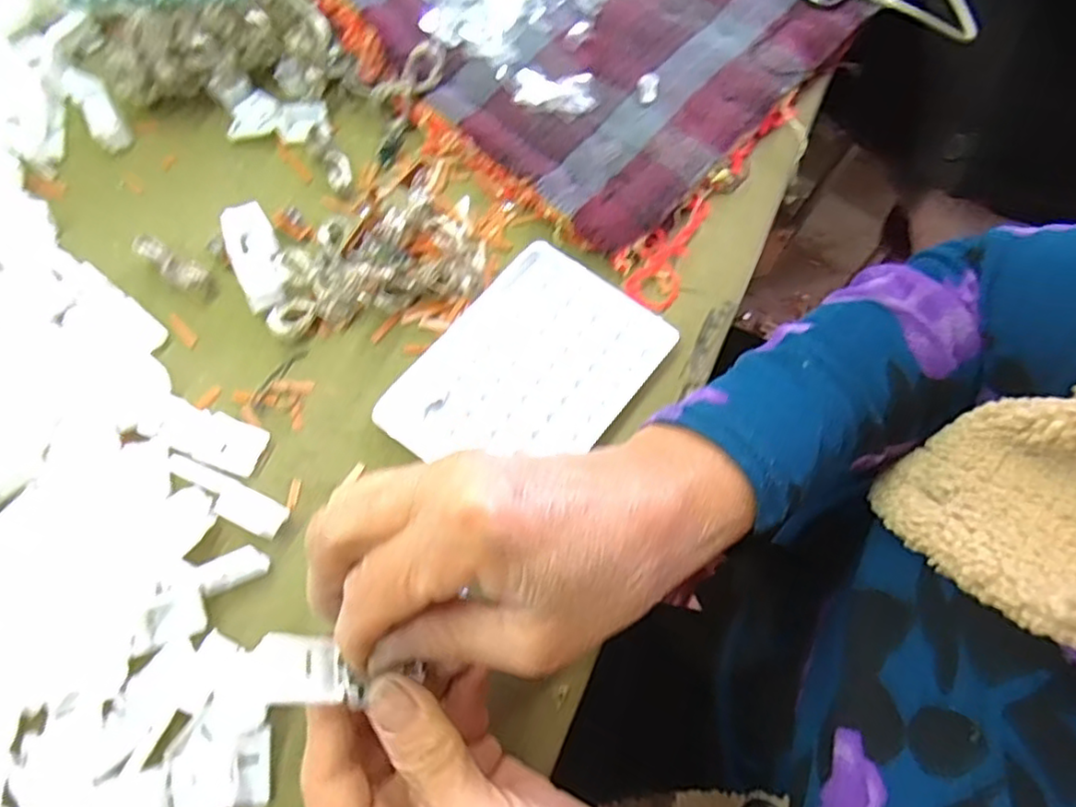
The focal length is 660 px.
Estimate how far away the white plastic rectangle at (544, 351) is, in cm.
32.8
